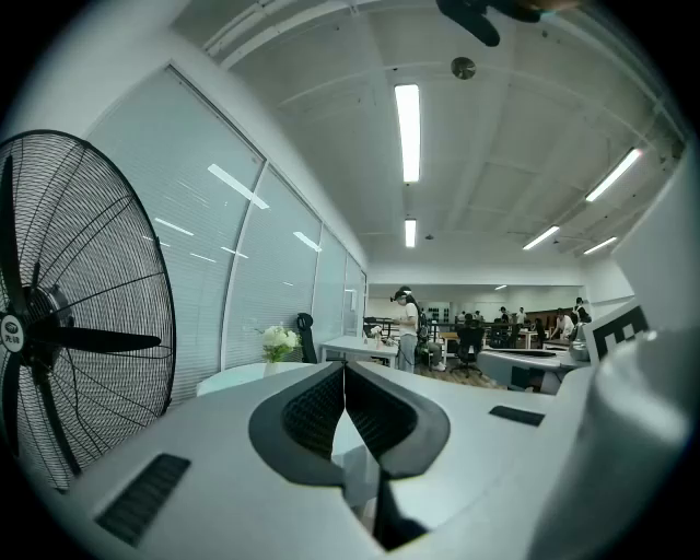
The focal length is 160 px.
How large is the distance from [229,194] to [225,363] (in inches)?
43.90

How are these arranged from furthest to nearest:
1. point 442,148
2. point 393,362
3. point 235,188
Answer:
point 442,148 → point 393,362 → point 235,188

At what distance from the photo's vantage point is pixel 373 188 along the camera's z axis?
295.2 cm

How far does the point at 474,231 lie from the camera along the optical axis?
409.3 cm

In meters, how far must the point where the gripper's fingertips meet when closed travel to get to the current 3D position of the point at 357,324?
3.94

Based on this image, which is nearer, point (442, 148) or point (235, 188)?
point (235, 188)

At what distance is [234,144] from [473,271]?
18.905 ft

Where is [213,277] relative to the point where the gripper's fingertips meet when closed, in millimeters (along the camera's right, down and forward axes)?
(-812, -76, 725)

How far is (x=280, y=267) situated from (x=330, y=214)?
1378mm

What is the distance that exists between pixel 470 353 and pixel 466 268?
9.118 ft

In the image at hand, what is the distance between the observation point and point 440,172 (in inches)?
97.82

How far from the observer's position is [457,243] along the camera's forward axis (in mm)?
4467

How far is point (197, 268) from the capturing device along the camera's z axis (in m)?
0.73

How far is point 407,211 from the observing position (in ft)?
12.15

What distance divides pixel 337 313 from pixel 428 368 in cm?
235.2

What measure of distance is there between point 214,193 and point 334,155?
7.141ft

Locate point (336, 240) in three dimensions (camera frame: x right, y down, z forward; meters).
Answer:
(-0.189, -0.669, 2.642)

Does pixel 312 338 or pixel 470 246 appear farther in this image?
pixel 470 246

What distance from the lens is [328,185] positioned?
231.2 cm

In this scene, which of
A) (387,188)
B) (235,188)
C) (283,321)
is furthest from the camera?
(387,188)

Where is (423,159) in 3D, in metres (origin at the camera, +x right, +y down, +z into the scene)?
(1.287, -2.073, 2.288)

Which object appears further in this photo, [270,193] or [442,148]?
[442,148]

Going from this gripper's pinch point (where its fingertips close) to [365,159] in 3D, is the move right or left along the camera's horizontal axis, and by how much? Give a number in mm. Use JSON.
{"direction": "right", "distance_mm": 284}

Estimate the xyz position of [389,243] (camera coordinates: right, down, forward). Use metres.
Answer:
(1.312, -1.181, 5.008)

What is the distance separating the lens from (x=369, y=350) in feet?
6.29

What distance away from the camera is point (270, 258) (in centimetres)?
129.4

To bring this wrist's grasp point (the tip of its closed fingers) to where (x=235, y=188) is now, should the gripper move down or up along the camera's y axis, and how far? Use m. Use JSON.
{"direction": "up", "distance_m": 0.691}
